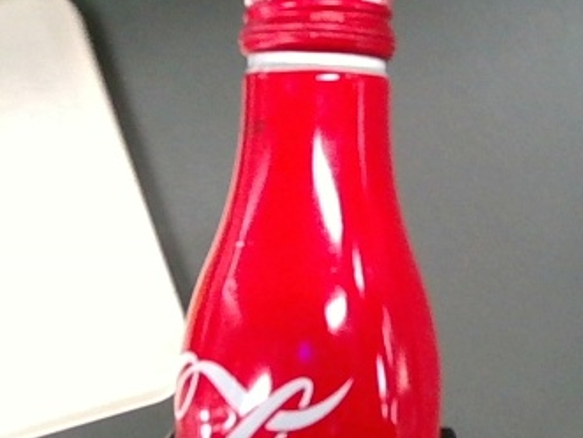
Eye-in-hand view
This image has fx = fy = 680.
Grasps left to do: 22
### Check which of the surface at x=212, y=305 and the spot at x=39, y=336 is farther from the camera.
the spot at x=39, y=336

### The surface at x=513, y=6 to the bottle at x=312, y=336, how far? Use m.
0.342 meters

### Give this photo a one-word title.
Bottle

### What is the distance between the spot at x=39, y=336 and the surface at x=229, y=16, measured point to point? Use m.
0.230 meters

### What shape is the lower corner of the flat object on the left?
Smoothly rounded

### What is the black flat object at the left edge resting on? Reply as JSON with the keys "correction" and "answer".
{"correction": "The flat object at the left edge is white, not black.", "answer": "a dark grey surface"}

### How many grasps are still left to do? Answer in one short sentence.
There are 22 grasps left to do.

### I want to know how far the bottle at x=312, y=336 is from the camera. Use m.
0.108 meters

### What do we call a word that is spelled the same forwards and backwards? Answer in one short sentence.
It is called a palindrome.

